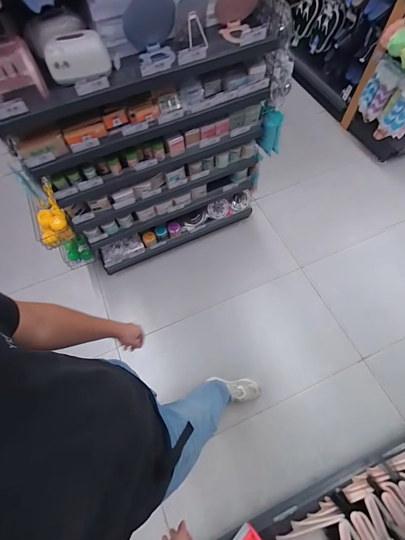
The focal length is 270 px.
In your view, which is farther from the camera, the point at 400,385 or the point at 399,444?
the point at 400,385

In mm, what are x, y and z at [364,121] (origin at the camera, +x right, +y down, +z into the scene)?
(1243, -1137, 2039)

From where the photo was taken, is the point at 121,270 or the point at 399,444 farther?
the point at 121,270

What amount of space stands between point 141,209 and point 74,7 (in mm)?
783

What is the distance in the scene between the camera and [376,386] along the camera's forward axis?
53.76 inches

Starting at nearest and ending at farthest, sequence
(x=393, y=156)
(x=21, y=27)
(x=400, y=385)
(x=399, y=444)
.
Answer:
(x=21, y=27) < (x=399, y=444) < (x=400, y=385) < (x=393, y=156)

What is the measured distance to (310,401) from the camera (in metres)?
1.434

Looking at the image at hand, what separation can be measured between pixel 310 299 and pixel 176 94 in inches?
50.94

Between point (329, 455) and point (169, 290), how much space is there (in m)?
1.293

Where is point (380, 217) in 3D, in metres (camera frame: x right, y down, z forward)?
(1.357, -0.404, 2.029)

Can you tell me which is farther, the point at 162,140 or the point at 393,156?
the point at 393,156

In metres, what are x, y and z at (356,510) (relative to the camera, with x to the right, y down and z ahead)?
(0.569, 0.888, 0.981)

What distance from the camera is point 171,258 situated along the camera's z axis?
1973 mm

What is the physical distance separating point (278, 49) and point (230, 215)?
92.2 cm

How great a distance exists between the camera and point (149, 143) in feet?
3.658

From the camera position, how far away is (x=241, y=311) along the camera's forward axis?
1.662 metres

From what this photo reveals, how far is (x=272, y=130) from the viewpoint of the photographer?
4.314 feet

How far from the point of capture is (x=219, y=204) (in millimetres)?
1725

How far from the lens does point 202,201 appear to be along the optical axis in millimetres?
1568

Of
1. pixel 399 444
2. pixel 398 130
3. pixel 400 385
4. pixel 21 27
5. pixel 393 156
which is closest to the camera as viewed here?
pixel 21 27

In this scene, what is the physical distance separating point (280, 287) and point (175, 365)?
0.802 m

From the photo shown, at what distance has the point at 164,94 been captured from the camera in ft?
3.235

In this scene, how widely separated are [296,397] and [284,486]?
1.325 ft
